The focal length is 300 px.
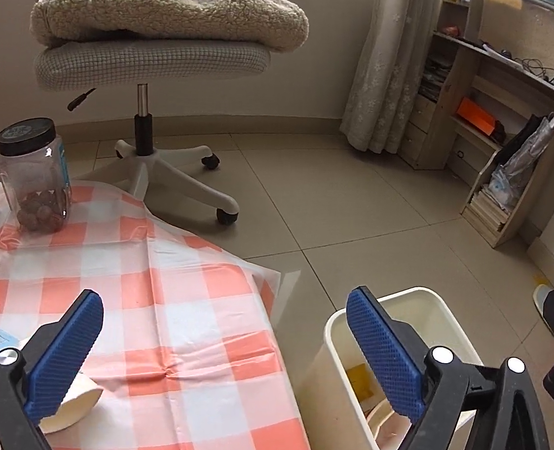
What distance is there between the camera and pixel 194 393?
26.8 centimetres

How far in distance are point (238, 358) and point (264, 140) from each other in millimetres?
1189

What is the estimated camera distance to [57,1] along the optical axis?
290 mm

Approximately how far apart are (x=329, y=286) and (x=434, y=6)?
1.319m

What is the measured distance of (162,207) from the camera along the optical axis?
34.53 inches

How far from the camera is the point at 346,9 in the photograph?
1.170 metres

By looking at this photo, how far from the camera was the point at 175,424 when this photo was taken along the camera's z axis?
0.238 metres

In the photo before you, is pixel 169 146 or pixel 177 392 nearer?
pixel 177 392

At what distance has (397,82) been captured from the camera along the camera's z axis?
1191 mm

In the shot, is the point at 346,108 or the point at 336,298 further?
the point at 346,108

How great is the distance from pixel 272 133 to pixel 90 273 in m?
1.246

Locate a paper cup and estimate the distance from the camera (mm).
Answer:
(76, 410), 194 mm

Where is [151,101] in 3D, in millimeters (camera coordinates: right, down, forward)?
(-522, -530, 1141)

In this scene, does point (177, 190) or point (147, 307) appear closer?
point (147, 307)

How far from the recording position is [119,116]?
3.658 ft

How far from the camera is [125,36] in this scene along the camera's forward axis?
0.402 metres

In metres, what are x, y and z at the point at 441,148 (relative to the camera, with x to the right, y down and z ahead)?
(0.927, -0.398, 1.474)

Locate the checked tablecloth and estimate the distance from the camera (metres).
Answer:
(152, 276), 0.363 metres

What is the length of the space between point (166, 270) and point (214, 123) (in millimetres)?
1082
